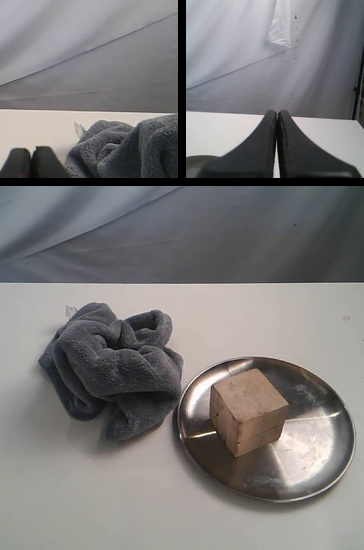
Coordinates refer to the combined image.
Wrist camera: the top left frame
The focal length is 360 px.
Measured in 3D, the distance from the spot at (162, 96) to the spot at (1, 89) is 37.2 cm.
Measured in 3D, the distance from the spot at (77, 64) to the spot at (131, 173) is 53.7 cm.
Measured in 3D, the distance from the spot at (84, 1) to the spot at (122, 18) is 9.1 cm.
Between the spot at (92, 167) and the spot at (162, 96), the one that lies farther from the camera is the spot at (162, 96).
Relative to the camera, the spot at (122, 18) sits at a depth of 75.4 cm.
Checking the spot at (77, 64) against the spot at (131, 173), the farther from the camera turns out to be the spot at (77, 64).
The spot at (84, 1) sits 71.3 cm from the camera.
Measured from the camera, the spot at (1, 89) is 75.9 cm away.
